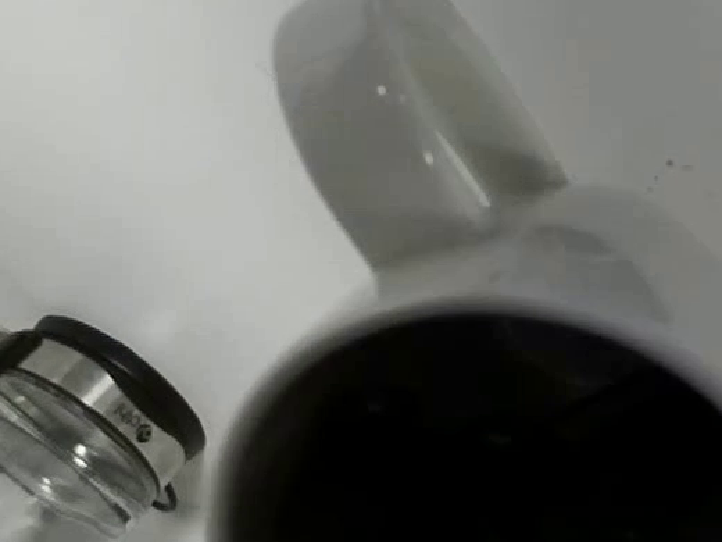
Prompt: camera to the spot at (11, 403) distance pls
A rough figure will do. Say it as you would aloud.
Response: seven hundred eighty-two millimetres

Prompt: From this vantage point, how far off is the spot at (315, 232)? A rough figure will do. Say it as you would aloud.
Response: five hundred five millimetres

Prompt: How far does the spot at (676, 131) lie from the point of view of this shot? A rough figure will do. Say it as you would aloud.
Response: three hundred twenty-five millimetres

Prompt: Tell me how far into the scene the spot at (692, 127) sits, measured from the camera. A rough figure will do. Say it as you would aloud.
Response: three hundred twenty millimetres

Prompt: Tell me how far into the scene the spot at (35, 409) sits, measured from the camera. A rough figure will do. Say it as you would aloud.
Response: seven hundred seventy-three millimetres

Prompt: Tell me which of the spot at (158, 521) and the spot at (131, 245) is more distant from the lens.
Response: the spot at (158, 521)

